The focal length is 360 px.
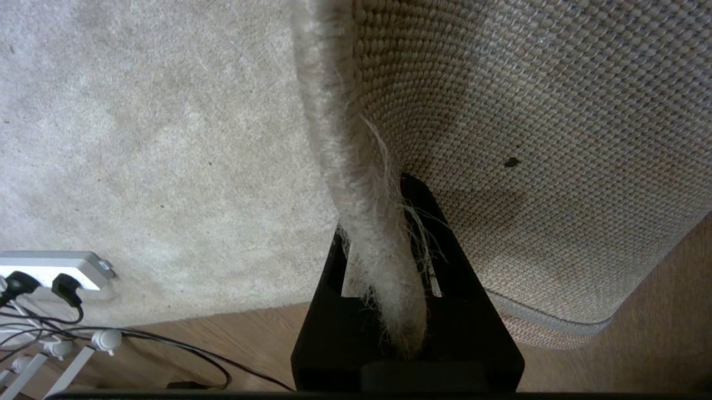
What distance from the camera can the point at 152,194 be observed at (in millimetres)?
407

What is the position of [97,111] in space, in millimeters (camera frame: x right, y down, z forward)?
(-245, -88, 336)

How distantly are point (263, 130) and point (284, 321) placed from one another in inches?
14.16

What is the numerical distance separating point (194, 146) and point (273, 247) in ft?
0.49

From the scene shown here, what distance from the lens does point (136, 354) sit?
0.85 metres

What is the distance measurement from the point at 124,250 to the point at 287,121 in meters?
0.36

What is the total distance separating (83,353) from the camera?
2.348 feet

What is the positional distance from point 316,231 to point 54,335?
78.4 cm

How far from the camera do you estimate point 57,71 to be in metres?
0.31

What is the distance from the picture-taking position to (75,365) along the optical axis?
693 mm

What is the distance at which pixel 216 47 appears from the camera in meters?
0.27

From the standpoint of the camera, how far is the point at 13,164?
0.41 meters

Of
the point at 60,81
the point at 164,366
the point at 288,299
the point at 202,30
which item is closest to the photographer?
the point at 202,30

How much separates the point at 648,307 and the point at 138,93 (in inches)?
21.80

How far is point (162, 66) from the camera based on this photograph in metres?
0.29

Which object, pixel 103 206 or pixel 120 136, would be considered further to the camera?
pixel 103 206

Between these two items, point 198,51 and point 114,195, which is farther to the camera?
point 114,195

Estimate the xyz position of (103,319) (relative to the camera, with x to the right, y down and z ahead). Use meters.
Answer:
(-0.505, 0.229, 0.709)

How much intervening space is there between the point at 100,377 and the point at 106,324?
1.652ft

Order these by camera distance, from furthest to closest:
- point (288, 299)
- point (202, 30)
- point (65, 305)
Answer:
point (65, 305) > point (288, 299) > point (202, 30)

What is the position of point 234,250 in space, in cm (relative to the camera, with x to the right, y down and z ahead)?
(-15.4, 5.7, 45.4)

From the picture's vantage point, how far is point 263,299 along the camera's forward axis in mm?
527

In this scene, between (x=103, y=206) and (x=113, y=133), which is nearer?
(x=113, y=133)
